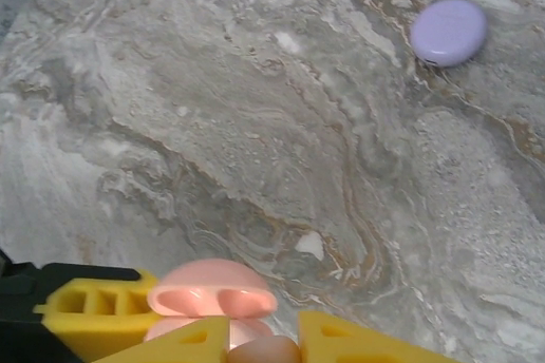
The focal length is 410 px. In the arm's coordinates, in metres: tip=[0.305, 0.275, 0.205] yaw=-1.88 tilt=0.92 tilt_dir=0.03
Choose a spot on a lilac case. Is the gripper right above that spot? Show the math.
Lilac case: at (448, 31)
Spot straight below the gripper: (263, 332)
Offset right in the image ~ 0.071 m
Offset up in the image ~ 0.198 m
Image right, in the arm's axes = (cos(yaw), sin(yaw)) = (cos(-1.88), sin(-1.88)) = (-0.304, -0.953)
Image up, in the arm's axes = (-sin(yaw), cos(yaw)) = (0.953, -0.304)
Move = offset right * image right + offset up * image up = 0.071 * (-0.304, -0.953) + 0.198 * (0.953, -0.304) = (0.167, -0.128) m
Target = tip + move = (0.305, 0.275) + (0.167, -0.128) = (0.472, 0.147) m
Distance to move = sqrt(0.167**2 + (-0.128)**2) = 0.210 m
Lined up (within 0.02 m)? 0.210 >= 0.02, so no
